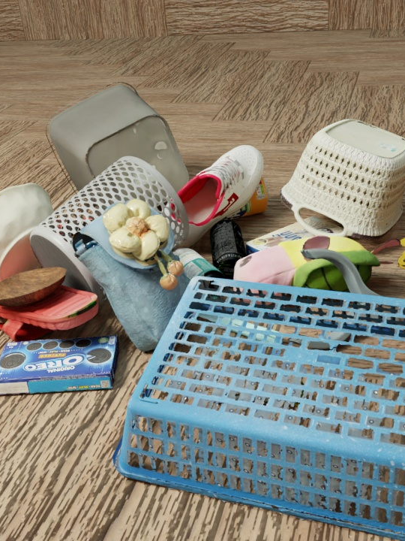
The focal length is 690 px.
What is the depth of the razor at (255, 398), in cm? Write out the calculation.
Edges: (213, 393), (302, 405)
Physical size across the view ≈ 10.2 cm
Size in the image = sqrt((302 - 213)^2 + (405 - 393)^2) = 90 px
Depth = focal length * physical size / size in the image = 690 * 10.2 / 90 = 78.2 cm
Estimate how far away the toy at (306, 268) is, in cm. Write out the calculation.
Edges: (236, 262), (371, 276)
Physical size across the view ≈ 18.9 cm
Size in the image = sqrt((371 - 236)^2 + (276 - 262)^2) = 136 px
Depth = focal length * physical size / size in the image = 690 * 18.9 / 136 = 95.9 cm
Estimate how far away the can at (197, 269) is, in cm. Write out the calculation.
Edges: (181, 284), (221, 272)
Physical size across the view ≈ 6.1 cm
Size in the image = sqrt((221 - 181)^2 + (284 - 272)^2) = 42 px
Depth = focal length * physical size / size in the image = 690 * 6.1 / 42 = 100.2 cm
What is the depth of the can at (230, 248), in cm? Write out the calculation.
Edges: (223, 220), (232, 277)
Physical size across the view ≈ 9.1 cm
Size in the image = sqrt((232 - 223)^2 + (277 - 220)^2) = 58 px
Depth = focal length * physical size / size in the image = 690 * 9.1 / 58 = 108.3 cm
